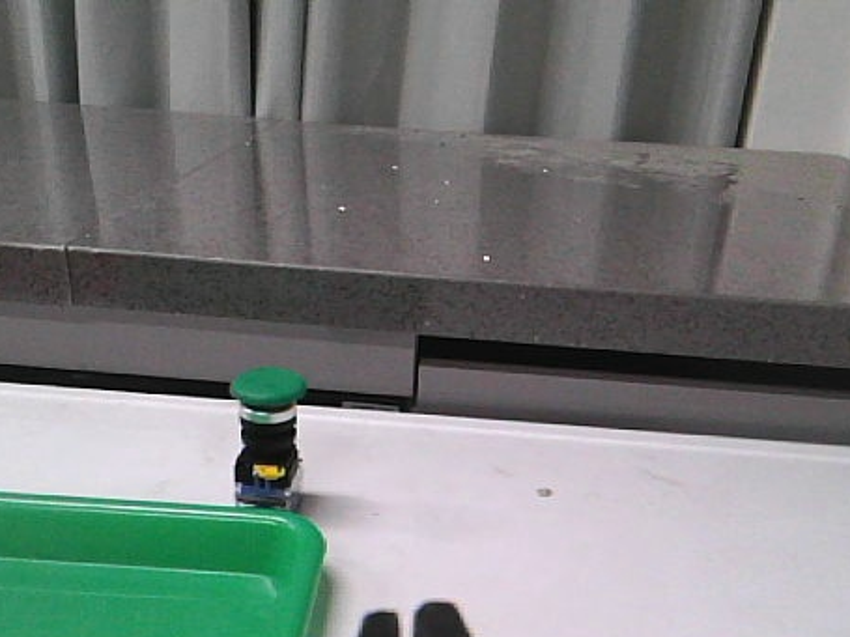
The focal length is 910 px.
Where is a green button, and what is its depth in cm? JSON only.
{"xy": [266, 387], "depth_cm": 45.6}
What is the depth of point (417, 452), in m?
0.563
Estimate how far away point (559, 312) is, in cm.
56.6
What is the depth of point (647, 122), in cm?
113.8
